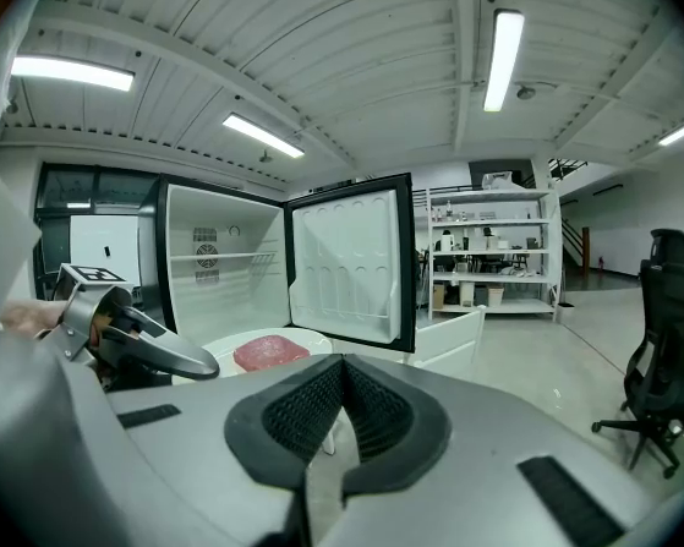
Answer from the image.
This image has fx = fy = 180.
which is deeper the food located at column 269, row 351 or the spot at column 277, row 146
spot at column 277, row 146
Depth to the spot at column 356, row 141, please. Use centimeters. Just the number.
270
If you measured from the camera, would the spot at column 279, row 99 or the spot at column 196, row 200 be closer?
spot at column 196, row 200
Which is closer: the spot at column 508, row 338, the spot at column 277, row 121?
spot at column 508, row 338
